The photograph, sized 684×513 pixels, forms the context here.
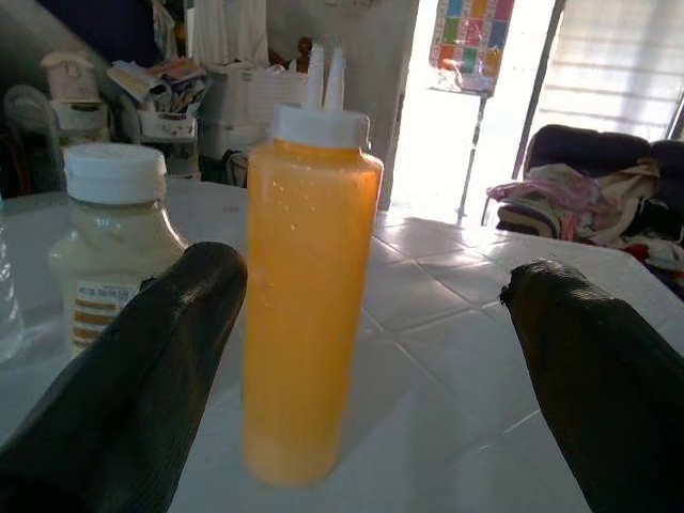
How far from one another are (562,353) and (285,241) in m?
0.10

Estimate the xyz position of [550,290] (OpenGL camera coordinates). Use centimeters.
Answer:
(4.1, -0.8, -8.5)

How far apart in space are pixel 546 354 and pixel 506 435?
0.611 ft

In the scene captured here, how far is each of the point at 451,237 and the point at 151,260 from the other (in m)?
0.46

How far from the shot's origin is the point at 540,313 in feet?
0.29

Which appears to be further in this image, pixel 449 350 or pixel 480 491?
pixel 449 350

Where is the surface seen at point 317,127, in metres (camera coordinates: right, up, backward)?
(-0.008, 0.043, -0.153)

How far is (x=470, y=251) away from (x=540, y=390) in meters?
0.47

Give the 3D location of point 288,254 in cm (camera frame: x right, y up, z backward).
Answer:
(-2.0, -0.2, -16.1)

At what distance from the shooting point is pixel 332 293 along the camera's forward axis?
6.59 inches

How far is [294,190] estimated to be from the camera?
0.505ft

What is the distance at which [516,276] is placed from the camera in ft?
0.33

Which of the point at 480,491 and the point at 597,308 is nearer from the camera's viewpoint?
the point at 597,308

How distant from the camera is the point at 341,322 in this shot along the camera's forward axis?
0.574 feet

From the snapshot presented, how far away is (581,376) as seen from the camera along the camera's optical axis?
7.4 centimetres

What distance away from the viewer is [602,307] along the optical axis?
2.89 inches

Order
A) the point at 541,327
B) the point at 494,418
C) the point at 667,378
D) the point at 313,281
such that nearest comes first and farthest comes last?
the point at 667,378, the point at 541,327, the point at 313,281, the point at 494,418

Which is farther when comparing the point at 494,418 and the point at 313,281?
the point at 494,418

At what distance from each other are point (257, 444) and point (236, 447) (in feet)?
0.10

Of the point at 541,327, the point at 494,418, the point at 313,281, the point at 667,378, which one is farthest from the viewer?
the point at 494,418

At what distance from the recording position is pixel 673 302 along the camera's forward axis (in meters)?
0.46

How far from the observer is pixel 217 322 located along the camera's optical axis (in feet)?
0.27

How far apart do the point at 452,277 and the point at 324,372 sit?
0.30m
